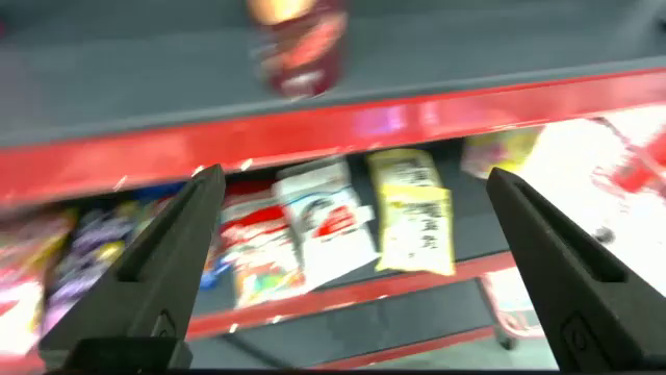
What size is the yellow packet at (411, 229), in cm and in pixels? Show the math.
Actual span ≈ 13.4 cm
Edges: (381, 228), (451, 231)
Span in the image = sqrt((451 - 381)^2 + (231 - 228)^2) = 70 px
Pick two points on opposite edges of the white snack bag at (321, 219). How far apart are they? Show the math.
Actual span ≈ 12.8 cm
Edges: (295, 229), (359, 207)
Span in the image = sqrt((359 - 295)^2 + (229 - 207)^2) = 68 px
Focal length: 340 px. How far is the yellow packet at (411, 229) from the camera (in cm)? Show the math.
Distance from the camera = focal length * actual span / span in the image = 340 * 13.4 / 70 = 65.1 cm
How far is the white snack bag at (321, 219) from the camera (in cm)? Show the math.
Distance from the camera = focal length * actual span / span in the image = 340 * 12.8 / 68 = 64.0 cm
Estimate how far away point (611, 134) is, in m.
0.59
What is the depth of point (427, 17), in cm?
36.7
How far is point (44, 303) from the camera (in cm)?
57.9
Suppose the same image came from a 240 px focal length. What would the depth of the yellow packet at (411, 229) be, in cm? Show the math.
Distance from the camera = focal length * actual span / span in the image = 240 * 13.4 / 70 = 45.9 cm
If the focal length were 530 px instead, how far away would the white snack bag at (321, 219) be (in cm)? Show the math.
Distance from the camera = focal length * actual span / span in the image = 530 * 12.8 / 68 = 99.8 cm
